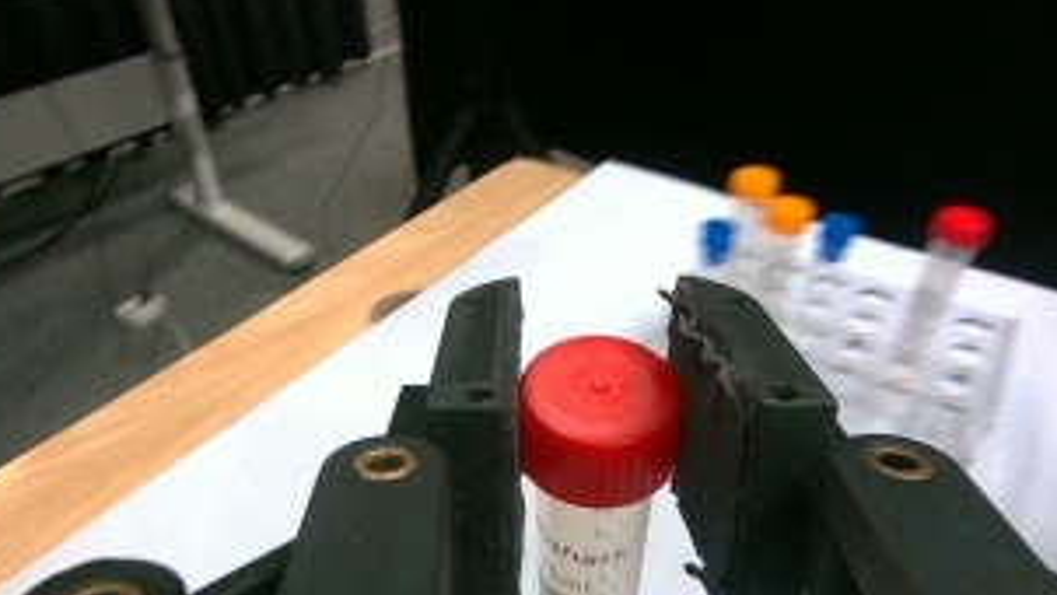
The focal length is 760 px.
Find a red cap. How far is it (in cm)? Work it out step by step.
Position in the image: (600, 386)
Edges: (600, 337), (600, 505)
Span in the image = 505 − 337 = 168 px
True span ≈ 2.2 cm
Depth = focal length × true span / span in the image = 760 × 2.2 / 168 = 10.0 cm
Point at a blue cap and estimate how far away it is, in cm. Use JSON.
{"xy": [841, 222], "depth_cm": 36.0}
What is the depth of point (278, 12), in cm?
233.9
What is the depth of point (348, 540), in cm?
6.0
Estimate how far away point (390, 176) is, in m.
2.027
